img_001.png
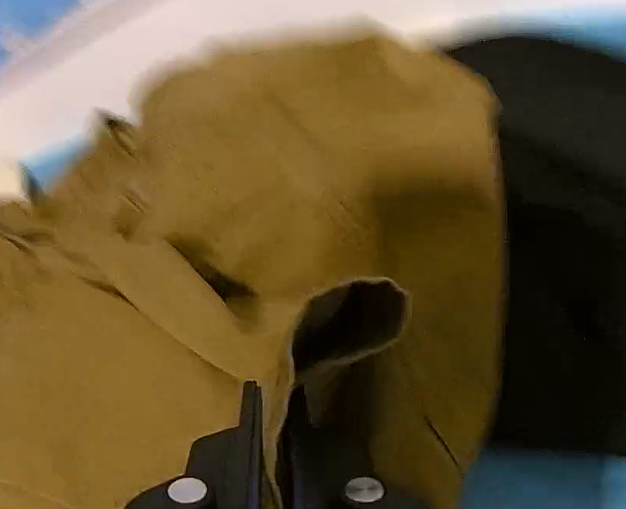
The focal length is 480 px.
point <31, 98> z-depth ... 36 cm
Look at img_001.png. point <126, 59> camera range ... 32 cm
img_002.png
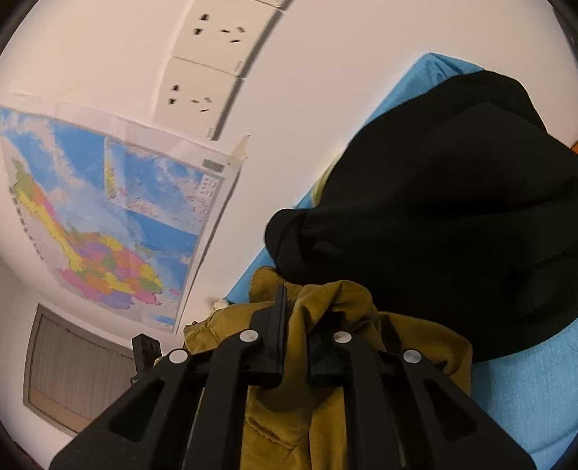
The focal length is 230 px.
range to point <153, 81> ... 18 cm
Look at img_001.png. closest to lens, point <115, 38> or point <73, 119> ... point <115, 38>
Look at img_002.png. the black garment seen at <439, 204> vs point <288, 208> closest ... the black garment seen at <439, 204>
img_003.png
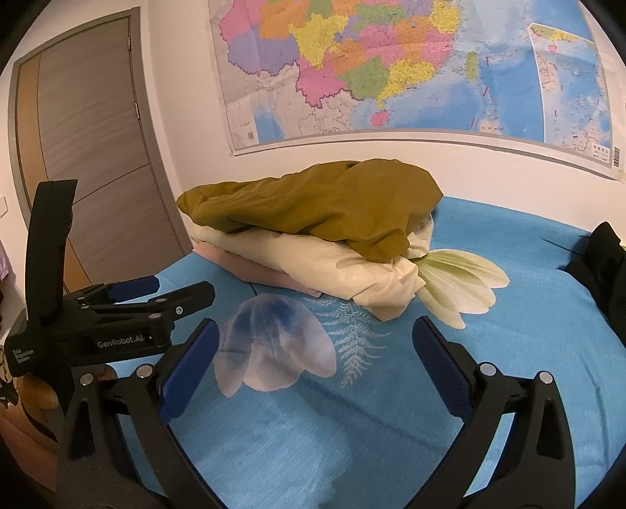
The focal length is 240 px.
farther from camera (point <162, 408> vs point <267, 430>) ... point <267, 430>
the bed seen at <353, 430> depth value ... 13 cm
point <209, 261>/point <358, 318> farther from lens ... point <209, 261>
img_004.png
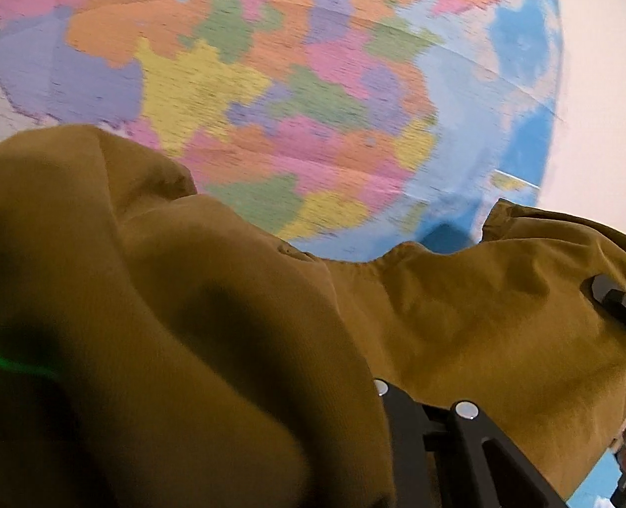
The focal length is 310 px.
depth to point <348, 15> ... 25 cm
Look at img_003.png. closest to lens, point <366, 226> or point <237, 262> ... point <366, 226>
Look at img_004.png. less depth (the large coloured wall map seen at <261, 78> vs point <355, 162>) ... the large coloured wall map seen at <261, 78>
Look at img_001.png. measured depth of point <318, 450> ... 9 cm
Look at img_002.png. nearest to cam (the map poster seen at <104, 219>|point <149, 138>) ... point <149, 138>
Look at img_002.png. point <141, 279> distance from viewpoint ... 49 cm
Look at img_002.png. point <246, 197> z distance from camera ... 31 cm
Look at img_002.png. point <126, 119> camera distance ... 21 cm
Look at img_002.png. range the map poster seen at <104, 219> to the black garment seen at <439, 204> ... 49 cm
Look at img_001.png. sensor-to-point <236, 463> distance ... 8 cm
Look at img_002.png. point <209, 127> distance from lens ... 23 cm
